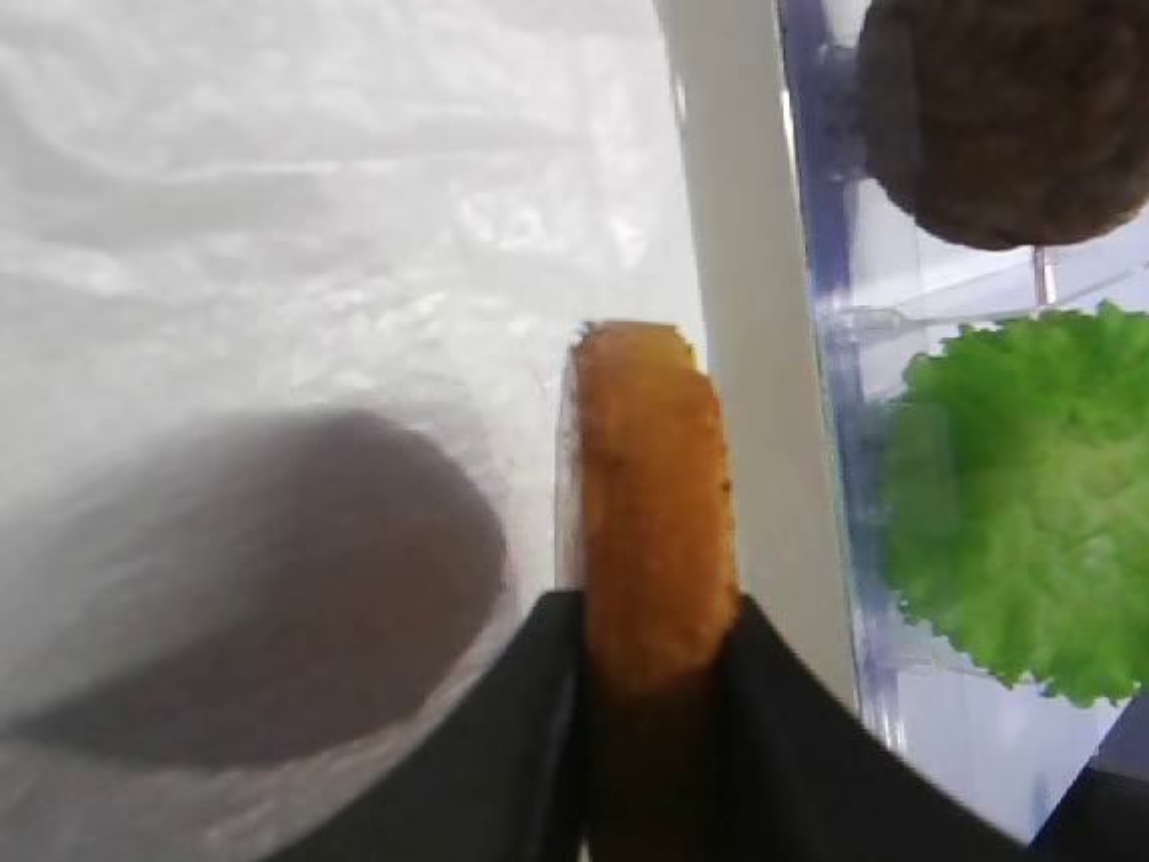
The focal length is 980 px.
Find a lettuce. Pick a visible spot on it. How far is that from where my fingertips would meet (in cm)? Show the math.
Where the fingertips would meet: pixel (653, 663), depth ≈ 12.1 cm
Lettuce: pixel (1081, 481), depth ≈ 27.7 cm
Ahead = object depth - fingertip depth = 27.7 - 12.1 = 15.6 cm
Right of the fingertips ≈ 12.1 cm
Down from the fingertips ≈ -1.5 cm
Distance = sqrt(ahead^2 + right^2 + down^2) = sqrt(15.6^2 + 12.1^2 + (-1.5)^2) = 19.8 cm
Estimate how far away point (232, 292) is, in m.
0.16
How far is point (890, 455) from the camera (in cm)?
29.7
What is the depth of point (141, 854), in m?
0.15
